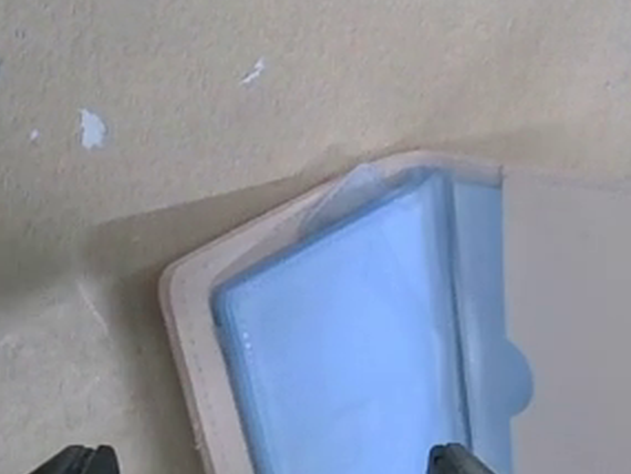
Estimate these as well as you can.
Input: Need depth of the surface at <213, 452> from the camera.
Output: 20.1cm.
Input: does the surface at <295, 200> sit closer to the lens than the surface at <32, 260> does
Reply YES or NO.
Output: NO.
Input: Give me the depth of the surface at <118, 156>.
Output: 18.1cm.
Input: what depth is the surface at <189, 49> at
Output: 18.6cm.
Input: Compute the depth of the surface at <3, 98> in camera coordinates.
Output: 16.6cm.
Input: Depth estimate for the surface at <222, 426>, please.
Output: 20.0cm.
